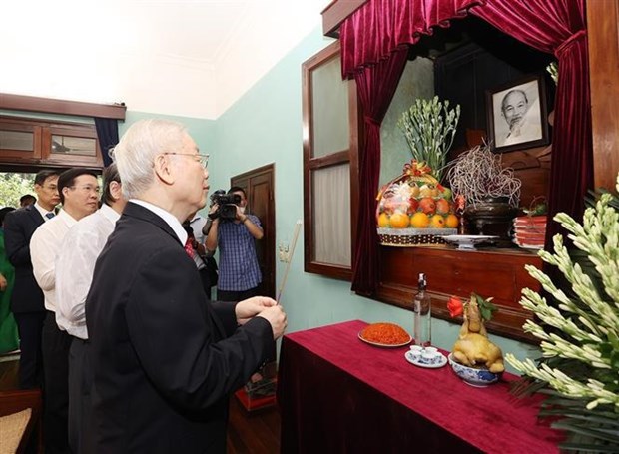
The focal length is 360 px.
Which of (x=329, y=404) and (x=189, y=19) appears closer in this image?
(x=329, y=404)

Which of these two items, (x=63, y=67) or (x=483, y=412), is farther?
(x=63, y=67)

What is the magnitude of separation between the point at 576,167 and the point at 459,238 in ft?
1.97

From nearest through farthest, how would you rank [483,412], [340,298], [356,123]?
[483,412] → [356,123] → [340,298]

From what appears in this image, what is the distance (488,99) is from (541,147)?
404 mm

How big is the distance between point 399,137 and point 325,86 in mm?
599

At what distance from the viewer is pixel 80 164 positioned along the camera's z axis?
14.2 ft

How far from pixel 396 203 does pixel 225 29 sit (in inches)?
133

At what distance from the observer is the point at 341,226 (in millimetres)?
2215

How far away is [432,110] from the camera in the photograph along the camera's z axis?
1.99 metres

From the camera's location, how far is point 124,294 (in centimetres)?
81

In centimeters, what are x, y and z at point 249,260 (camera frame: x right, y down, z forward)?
(-53, 30, 313)

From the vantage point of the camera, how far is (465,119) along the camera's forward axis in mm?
2043

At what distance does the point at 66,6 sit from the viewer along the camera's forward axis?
359 cm

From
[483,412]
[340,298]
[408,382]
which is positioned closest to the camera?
[483,412]

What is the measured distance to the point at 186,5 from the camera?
139 inches

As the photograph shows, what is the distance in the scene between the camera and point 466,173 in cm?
182

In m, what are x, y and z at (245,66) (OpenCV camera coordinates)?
(-0.71, -1.76, 3.90)

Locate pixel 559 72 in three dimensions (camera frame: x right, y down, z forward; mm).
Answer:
(755, -467, 1074)

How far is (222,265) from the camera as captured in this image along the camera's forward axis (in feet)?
10.4

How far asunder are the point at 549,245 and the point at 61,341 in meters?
2.41

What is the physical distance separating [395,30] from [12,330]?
14.3ft

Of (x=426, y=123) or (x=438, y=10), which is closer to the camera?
(x=438, y=10)
